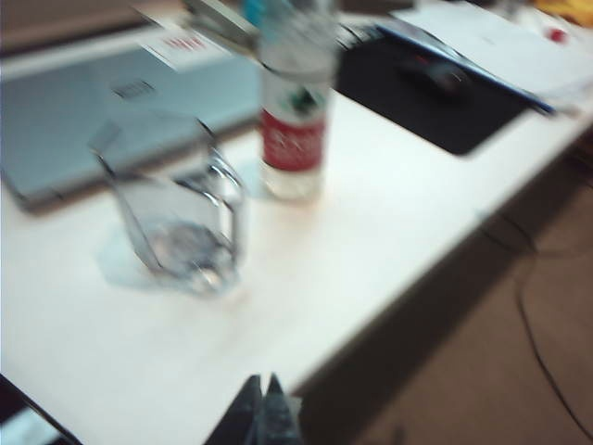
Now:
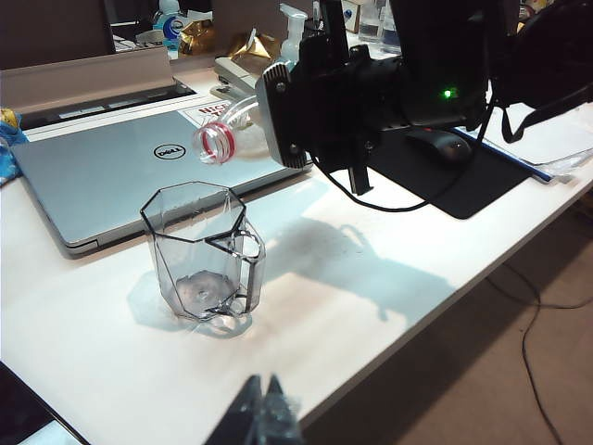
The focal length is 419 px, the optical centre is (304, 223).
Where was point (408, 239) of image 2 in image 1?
[407, 182]
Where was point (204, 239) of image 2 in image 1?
[175, 182]
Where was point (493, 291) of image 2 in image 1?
[486, 240]
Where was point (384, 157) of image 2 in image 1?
[379, 95]
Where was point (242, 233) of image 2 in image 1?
[217, 173]
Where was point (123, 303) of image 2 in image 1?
[90, 261]
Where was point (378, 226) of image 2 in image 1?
[374, 169]
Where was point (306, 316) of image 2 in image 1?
[298, 268]
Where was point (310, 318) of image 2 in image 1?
[303, 270]
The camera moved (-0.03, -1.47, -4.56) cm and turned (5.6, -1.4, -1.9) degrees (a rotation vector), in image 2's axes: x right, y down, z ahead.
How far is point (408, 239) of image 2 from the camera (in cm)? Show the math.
Match in image 1: (407, 182)
Lens distortion: small
Corrected for the turn = (407, 182) rotated by (-5.6, 1.4, 1.9) degrees = (418, 227)
Parallax in y = 227 - 239 = -12 px
Pixels from centre = 227 - 223 = 4 px
Depth = (focal length * move down - pixels from centre * move ahead) / parallax = (419 * (-1.47) - 4 * (-4.56)) / (-12) = (-615.93 - (-18.24)) / (-12) = -597.69 / (-12) = 49.8 cm
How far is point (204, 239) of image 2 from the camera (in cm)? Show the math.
Match in image 1: (175, 182)
Lens distortion: small
Corrected for the turn = (175, 182) rotated by (-5.6, 1.4, 1.9) degrees = (188, 219)
Parallax in y = 219 - 239 = -20 px
Pixels from centre = 219 - 223 = -4 px
Depth = (focal length * move down - pixels from centre * move ahead) / parallax = (419 * (-1.47) - (-4) * (-4.56)) / (-20) = (-615.93 - 18.24) / (-20) = -634.17 / (-20) = 31.7 cm
